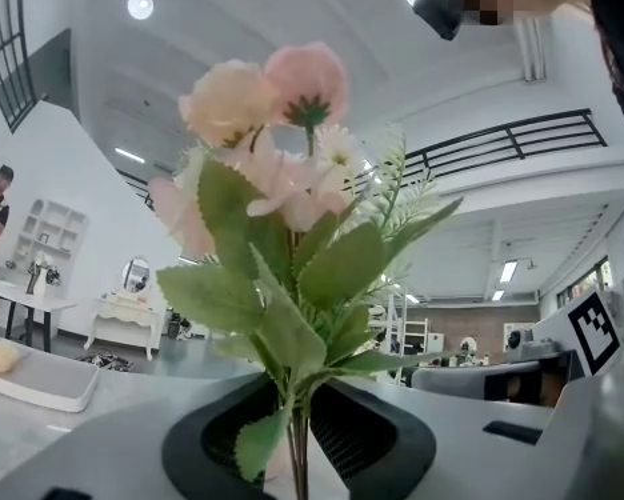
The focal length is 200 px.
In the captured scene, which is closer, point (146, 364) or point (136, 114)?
point (146, 364)

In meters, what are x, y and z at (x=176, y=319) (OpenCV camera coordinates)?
(-3.070, 1.535, 3.791)

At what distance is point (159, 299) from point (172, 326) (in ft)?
5.580

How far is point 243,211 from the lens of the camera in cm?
9.7

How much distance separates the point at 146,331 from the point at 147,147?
6.105 m

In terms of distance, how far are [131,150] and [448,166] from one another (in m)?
8.395

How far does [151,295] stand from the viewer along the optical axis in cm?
242.6

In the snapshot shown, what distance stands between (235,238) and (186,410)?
43.6 centimetres

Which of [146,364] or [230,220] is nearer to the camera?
[230,220]

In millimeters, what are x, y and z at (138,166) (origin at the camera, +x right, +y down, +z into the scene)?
(-5908, -3140, 5359)

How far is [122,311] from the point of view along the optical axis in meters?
1.921

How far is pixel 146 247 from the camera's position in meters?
2.588

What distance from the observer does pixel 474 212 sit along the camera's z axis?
6.083ft

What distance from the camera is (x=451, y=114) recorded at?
2.780m

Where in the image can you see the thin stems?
(299, 470)

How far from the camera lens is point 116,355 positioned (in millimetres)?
1622

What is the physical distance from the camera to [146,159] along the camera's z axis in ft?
17.690
